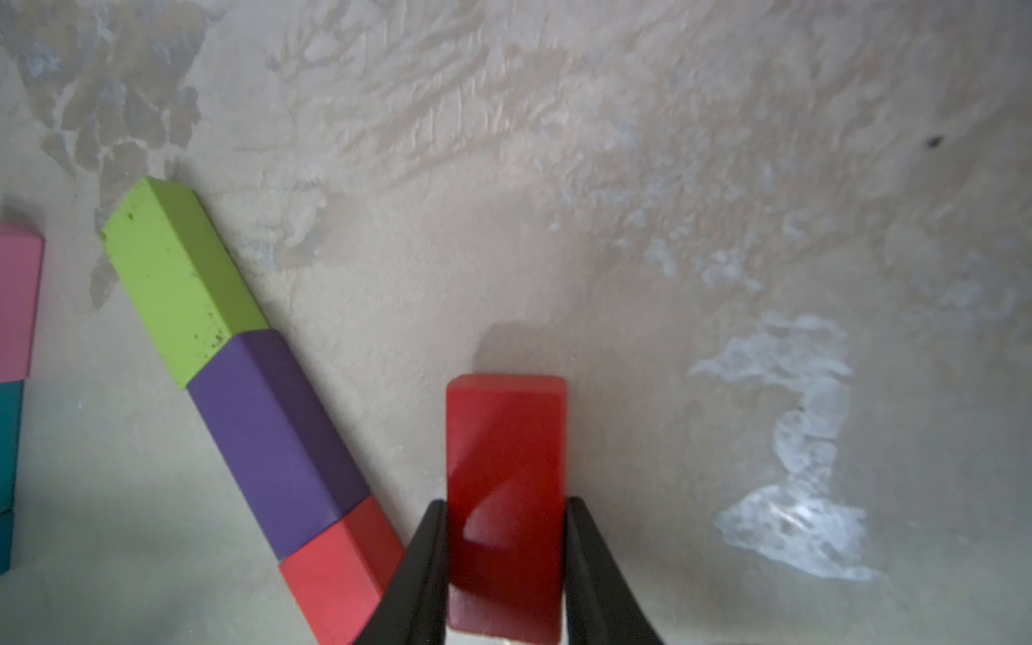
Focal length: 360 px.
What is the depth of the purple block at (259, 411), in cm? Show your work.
Physical span ≈ 6.0 cm
Edge pixels: (223, 347), (326, 528)
Apparent span = √((326 - 223)² + (528 - 347)²) = 208 px
Depth = focal length · physical span / apparent span = 360 · 6.0 / 208 = 10.4 cm
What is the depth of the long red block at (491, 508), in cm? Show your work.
Physical span ≈ 2.8 cm
Edge pixels: (449, 507), (564, 510)
Apparent span = √((564 - 449)² + (510 - 507)²) = 115 px
Depth = focal length · physical span / apparent span = 360 · 2.8 / 115 = 8.8 cm
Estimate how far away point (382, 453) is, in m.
0.116
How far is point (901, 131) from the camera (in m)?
0.079
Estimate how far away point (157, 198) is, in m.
0.117
